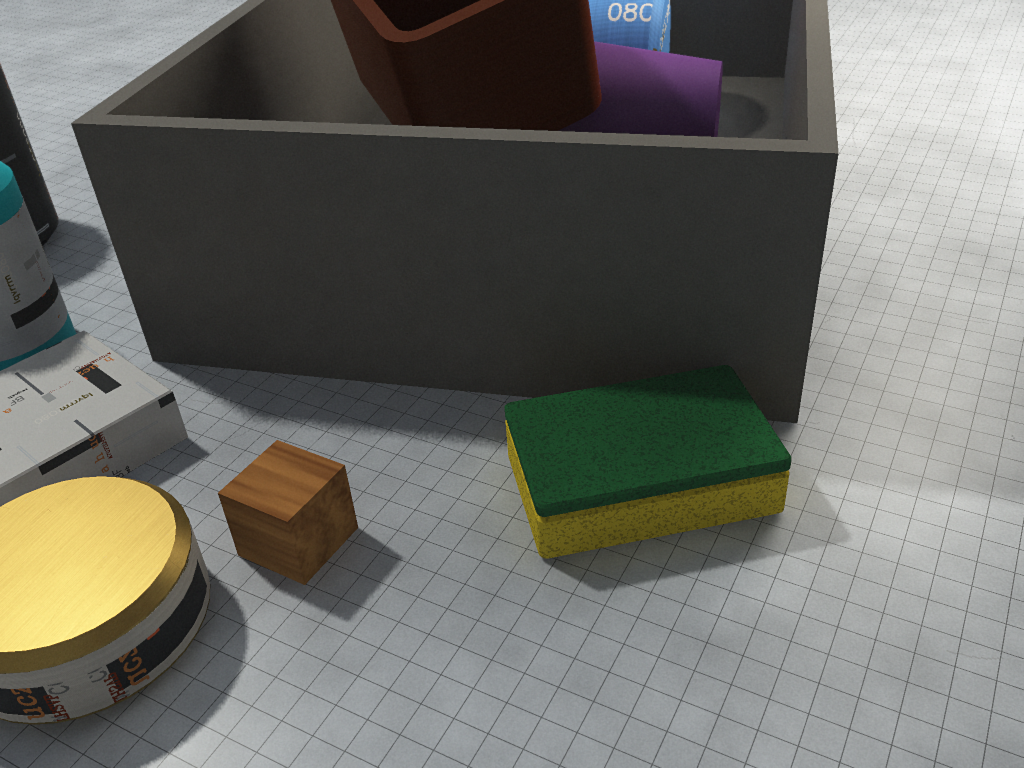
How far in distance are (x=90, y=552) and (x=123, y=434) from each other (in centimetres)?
8.4

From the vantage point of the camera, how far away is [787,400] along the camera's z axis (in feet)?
1.32

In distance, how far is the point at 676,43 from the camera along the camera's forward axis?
711 mm

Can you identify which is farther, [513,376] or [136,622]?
[513,376]

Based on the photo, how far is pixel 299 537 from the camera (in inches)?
13.50

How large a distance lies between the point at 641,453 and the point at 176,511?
0.542 feet

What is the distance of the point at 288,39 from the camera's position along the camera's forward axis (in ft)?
1.83

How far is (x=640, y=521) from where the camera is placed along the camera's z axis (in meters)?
0.35

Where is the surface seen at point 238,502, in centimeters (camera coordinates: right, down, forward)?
(-9.6, 4.2, 34.4)

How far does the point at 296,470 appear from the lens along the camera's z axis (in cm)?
35.5

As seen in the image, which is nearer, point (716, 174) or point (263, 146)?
point (716, 174)

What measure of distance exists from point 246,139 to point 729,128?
364 millimetres

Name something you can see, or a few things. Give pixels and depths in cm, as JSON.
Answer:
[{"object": "cube", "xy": [289, 510], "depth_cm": 33.9}, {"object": "can", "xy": [93, 595], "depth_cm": 30.9}]

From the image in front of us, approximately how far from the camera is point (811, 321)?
1.242 feet

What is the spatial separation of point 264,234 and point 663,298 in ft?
0.55

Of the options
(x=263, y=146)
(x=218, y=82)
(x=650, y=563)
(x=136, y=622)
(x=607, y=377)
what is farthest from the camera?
(x=218, y=82)

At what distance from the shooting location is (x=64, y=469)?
0.38 m

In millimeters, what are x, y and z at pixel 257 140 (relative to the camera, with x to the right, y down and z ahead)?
(-100, -96, 386)
